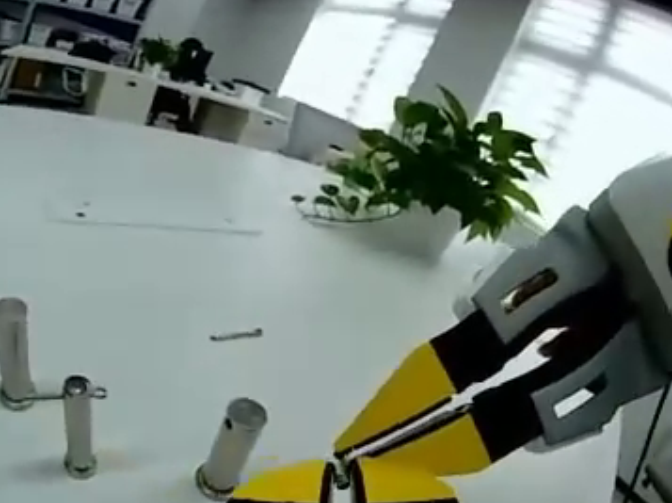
nearer the camera? the potted plant near (432, 164) or the loose cotter pin near (236, 332) Answer: The loose cotter pin.
Do you think point (458, 110) or point (0, 321) is closer to the camera? Answer: Point (0, 321).
how far past point (656, 389) is point (270, 372), depth-wise Answer: 19.0 cm.
How much distance lies between the potted plant near (432, 164) and the loose cotter pin near (236, 332), point to point? Answer: 56.5 cm.
Point (324, 394) is how far from the camera? Answer: 30.5 cm.
Estimate the distance from the camera to point (125, 366). Answer: 23.4 cm.
